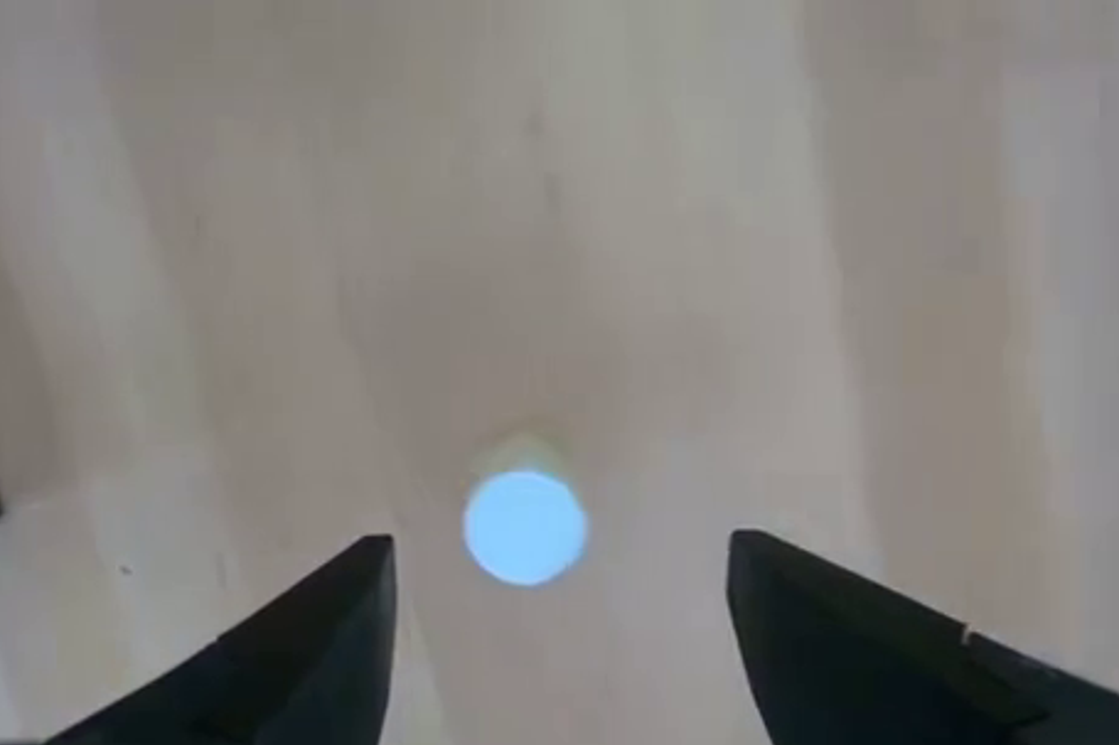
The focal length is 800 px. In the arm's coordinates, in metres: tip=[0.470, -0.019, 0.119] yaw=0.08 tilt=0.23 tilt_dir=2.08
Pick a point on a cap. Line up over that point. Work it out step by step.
Cap: at (527, 527)
Going straight down, the gripper lands at: (564, 473)
Error right in the picture ≈ -0.008 m
Error up in the picture ≈ -0.012 m
Picture right, in the arm's axes = (cos(yaw), sin(yaw)) = (cos(0.08), sin(0.08)) = (0.997, 0.080)
Picture up, in the arm's axes = (-sin(yaw), cos(yaw)) = (-0.080, 0.997)
Move = error right · picture right + error up · picture up = -0.008 · (0.997, 0.080) + (-0.012) · (-0.080, 0.997) = (-0.007, -0.013) m
New position = tip + move = (0.470, -0.019) + (-0.007, -0.013) = (0.463, -0.032) m
Length of the move = √((-0.007)² + (-0.013)²) = 0.015 m
Already lined up (within 0.02 m)? 0.015 < 0.02, so yes
